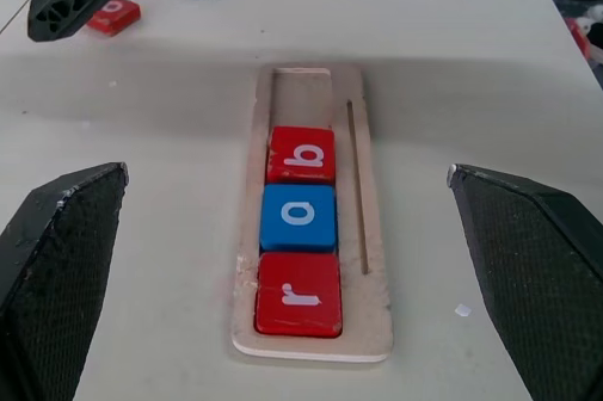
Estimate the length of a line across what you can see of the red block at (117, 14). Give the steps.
Physical size ≈ 3.4 cm
Endpoints: (95, 29), (135, 2)
Size in pixels = √((135 - 95)² + (29 - 2)²) = 48 px
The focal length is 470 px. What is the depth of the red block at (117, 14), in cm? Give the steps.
Depth = focal length × physical size / size in pixels = 470 × 3.4 / 48 = 33.3 cm
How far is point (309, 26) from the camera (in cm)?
31.3
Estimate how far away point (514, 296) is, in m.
0.08
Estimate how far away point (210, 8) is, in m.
0.34
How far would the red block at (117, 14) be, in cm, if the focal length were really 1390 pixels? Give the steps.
Depth = focal length × physical size / size in pixels = 1390 × 3.4 / 48 = 98.5 cm
